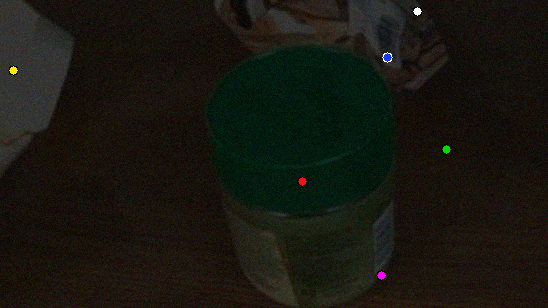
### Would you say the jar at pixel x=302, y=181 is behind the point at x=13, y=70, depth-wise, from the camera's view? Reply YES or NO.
NO

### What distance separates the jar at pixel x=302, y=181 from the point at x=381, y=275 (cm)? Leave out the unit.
8.1

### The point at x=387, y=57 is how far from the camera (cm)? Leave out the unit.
35.3

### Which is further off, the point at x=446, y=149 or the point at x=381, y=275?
point at x=446, y=149

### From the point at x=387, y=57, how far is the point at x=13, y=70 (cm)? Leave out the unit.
18.9

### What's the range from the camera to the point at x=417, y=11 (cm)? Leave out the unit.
37.8

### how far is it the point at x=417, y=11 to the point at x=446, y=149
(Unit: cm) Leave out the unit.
9.4

